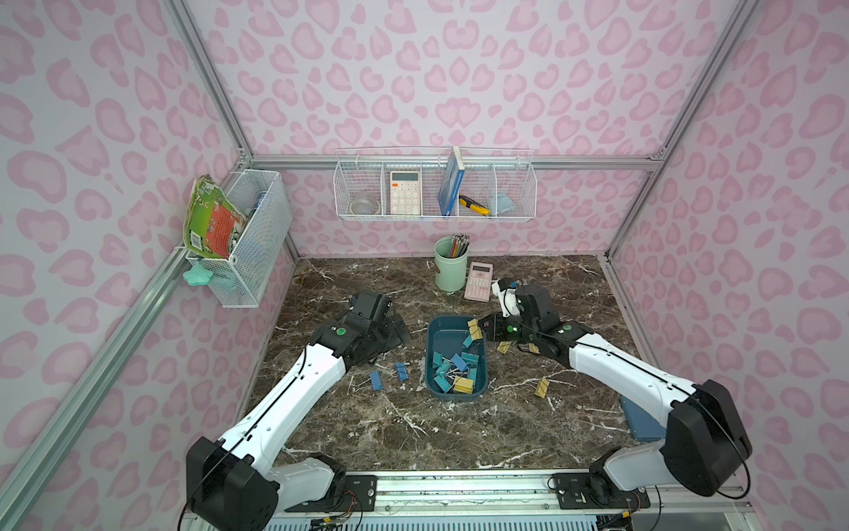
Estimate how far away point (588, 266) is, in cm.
119.2
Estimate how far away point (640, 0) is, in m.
0.715
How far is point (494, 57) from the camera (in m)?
0.795
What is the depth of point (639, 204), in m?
1.069
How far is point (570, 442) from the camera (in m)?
0.823
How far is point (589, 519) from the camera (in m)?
0.717
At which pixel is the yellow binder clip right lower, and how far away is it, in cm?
(542, 388), 89.2 cm
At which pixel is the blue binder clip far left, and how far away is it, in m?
(376, 376), 0.921 m
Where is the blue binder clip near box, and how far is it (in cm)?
(400, 367), 94.0 cm
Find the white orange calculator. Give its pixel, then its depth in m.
(404, 185), 0.954 m
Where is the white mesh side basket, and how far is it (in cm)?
(240, 279), 74.2 cm
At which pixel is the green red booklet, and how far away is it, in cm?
(212, 224), 74.5 cm
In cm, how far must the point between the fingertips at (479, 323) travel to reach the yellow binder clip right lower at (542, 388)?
25.7
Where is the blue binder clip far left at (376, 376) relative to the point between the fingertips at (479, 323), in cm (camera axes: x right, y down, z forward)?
-27.5, 15.7, 7.4
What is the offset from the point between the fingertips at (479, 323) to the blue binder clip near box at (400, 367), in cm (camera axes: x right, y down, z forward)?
-21.0, 13.8, 9.4
